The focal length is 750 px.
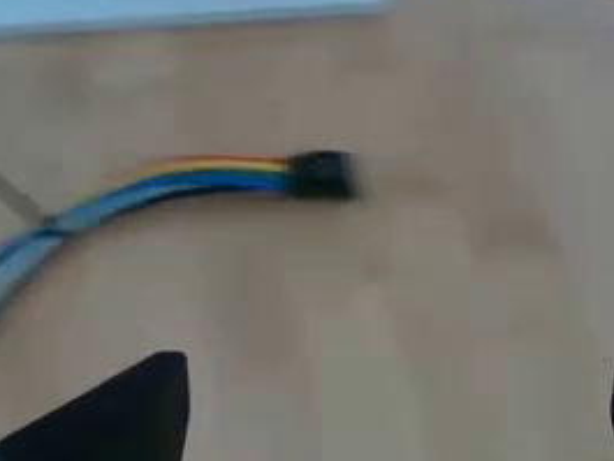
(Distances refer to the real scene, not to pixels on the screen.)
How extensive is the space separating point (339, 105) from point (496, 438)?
0.717 feet

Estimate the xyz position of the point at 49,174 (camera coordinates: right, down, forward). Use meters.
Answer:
(-0.141, -0.030, 0.420)

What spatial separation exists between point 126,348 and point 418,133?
7.80 inches

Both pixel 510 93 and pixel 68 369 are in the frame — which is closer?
pixel 68 369

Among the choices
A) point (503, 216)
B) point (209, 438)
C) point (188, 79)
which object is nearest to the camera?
point (209, 438)

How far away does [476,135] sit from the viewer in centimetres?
42.1

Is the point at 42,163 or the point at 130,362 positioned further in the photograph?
the point at 42,163

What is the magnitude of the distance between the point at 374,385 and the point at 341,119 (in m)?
0.171

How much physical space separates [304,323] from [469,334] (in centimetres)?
7.6

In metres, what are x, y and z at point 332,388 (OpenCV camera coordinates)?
(0.011, 0.069, 0.327)

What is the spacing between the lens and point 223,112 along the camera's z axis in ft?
1.460

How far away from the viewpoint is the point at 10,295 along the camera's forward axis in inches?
14.56

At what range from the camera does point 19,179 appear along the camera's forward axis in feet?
1.374

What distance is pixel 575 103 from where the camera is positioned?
0.434 m

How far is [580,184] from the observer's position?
0.394 m

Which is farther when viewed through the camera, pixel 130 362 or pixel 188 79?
pixel 188 79

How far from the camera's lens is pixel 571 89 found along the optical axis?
44.2cm

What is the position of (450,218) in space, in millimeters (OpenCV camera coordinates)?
(74, -6, 384)

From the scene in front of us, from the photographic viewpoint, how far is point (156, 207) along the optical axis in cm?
40.0

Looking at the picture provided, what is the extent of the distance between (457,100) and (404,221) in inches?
3.85

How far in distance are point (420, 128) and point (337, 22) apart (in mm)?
111

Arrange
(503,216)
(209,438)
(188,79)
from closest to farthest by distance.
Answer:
(209,438), (503,216), (188,79)

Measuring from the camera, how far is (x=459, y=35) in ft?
1.571
